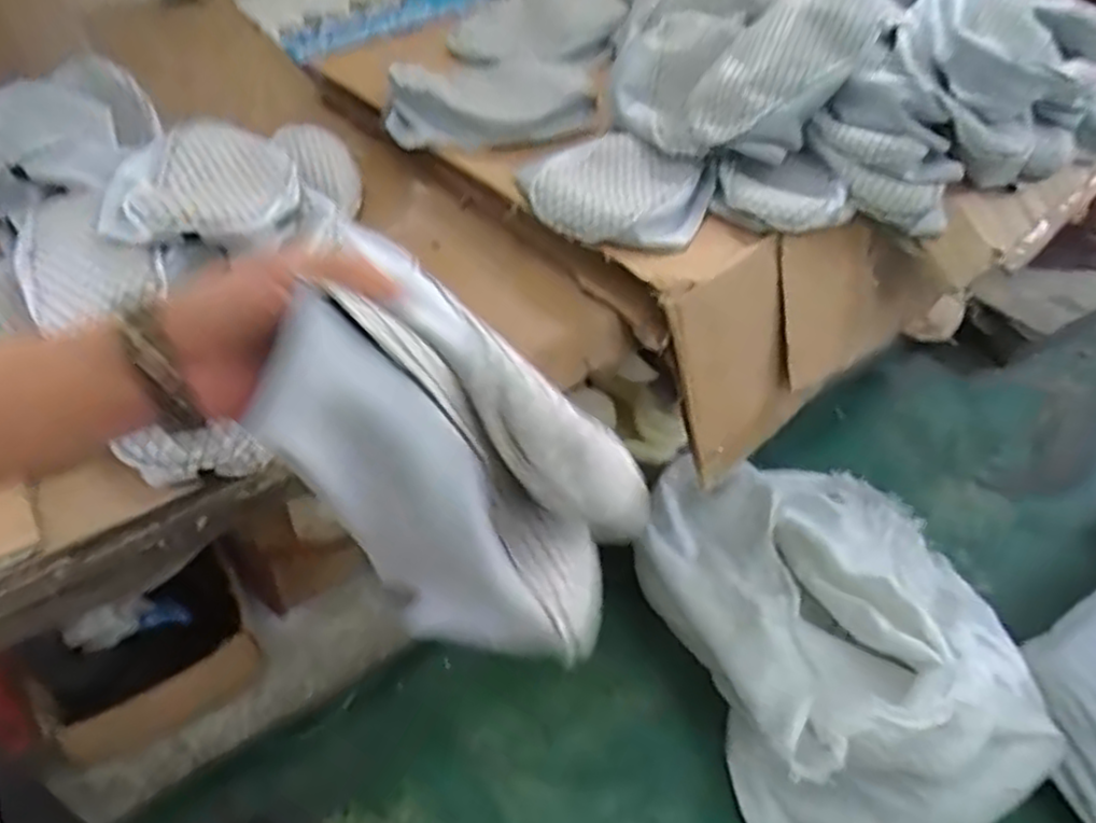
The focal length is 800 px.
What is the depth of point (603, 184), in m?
1.049
